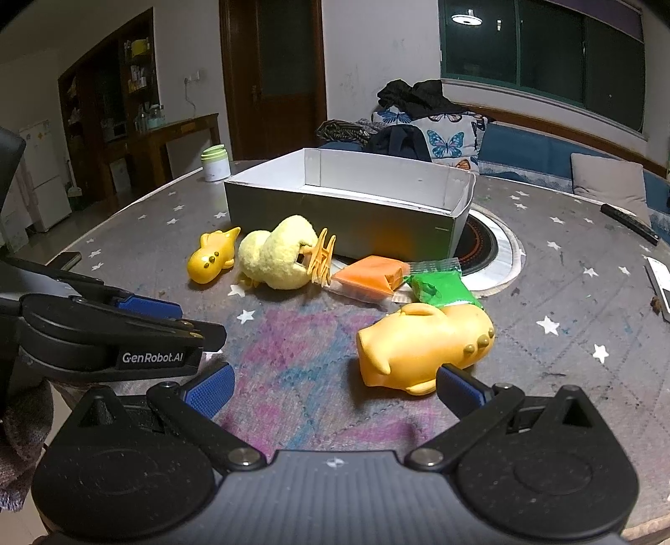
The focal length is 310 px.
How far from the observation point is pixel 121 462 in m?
0.044

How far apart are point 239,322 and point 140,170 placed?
11.963 feet

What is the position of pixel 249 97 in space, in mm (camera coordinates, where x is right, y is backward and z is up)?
(-700, -2156, 1593)

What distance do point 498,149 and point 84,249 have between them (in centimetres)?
202.9

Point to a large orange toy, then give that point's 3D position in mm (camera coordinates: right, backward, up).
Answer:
(423,344), at (52, -175, -32)

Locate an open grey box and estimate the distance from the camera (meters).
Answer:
[348,218], 0.304 meters

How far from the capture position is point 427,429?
0.170m

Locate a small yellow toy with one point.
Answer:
(212,258)

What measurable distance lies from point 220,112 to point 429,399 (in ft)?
8.869

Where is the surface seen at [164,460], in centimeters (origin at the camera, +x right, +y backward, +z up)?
(-3.4, -4.9, -3.4)

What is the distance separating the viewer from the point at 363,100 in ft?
6.019

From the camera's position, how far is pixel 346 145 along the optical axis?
148.8cm

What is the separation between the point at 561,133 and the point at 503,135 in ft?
2.135

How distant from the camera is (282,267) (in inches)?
9.99

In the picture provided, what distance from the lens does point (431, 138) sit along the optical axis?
1498 mm

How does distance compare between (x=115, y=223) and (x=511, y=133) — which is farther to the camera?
(x=511, y=133)

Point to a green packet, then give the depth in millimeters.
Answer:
(440, 287), 242 millimeters

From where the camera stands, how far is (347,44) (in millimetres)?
1624

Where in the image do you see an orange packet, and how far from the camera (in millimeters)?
(371, 279), 260 millimeters

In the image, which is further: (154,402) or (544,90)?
(544,90)

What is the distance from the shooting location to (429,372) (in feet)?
0.581

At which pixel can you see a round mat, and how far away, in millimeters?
(490, 252), 345 millimeters

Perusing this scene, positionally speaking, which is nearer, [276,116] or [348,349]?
[348,349]
